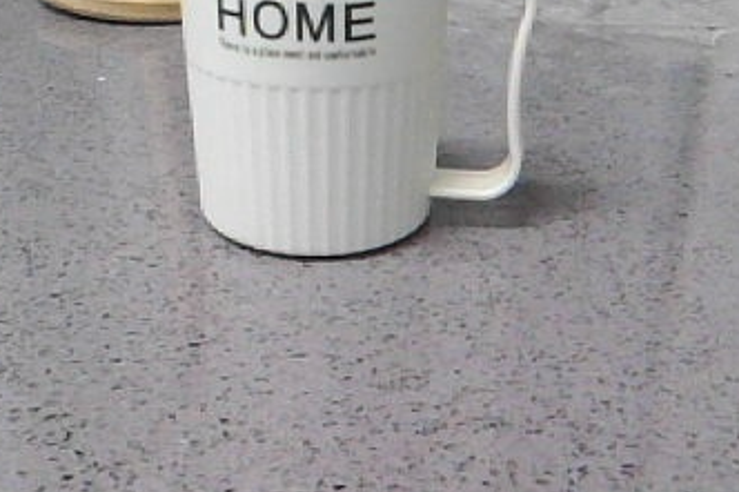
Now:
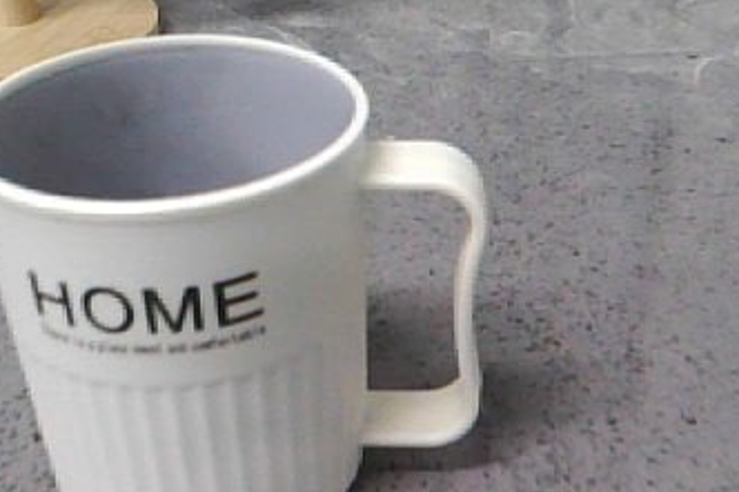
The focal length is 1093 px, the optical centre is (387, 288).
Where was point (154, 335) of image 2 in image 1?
[300, 42]
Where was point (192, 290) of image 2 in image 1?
[330, 7]
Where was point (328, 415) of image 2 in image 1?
[410, 145]
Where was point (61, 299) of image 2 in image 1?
[237, 13]
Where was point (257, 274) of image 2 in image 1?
[374, 4]
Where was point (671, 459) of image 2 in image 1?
[665, 232]
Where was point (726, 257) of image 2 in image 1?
[723, 136]
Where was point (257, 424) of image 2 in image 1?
[360, 133]
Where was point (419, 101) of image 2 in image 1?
[480, 42]
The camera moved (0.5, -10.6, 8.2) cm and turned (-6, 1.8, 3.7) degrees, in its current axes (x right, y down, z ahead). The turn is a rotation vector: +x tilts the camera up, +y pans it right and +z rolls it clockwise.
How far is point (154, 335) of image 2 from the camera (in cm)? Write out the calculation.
In image 1: (300, 42)
Lens distortion: small
With the camera's turn undone = (300, 42) rotated by (6, -1.8, -3.7) degrees = (242, -75)
Parallax in y = -75 − 335 = -410 px
Pixels from centre = -75 − 288 = -363 px
Depth = (focal length × move down − pixels from centre × move ahead) ÷ parallax = (1093 × (-10.6) − (-363) × 8.2) ÷ (-410) = (-11585.8 − (-2976.6)) ÷ (-410) = -8609.2 ÷ (-410) = 21.0 cm
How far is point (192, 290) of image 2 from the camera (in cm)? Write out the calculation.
In image 1: (330, 7)
Lens distortion: small
With the camera's turn undone = (330, 7) rotated by (6, -1.8, -3.7) degrees = (271, -114)
Parallax in y = -114 − 290 = -404 px
Pixels from centre = -114 − 288 = -402 px
Depth = (focal length × move down − pixels from centre × move ahead) ÷ parallax = (1093 × (-10.6) − (-402) × 8.2) ÷ (-404) = (-11585.8 − (-3296.4)) ÷ (-404) = -8289.4 ÷ (-404) = 20.5 cm
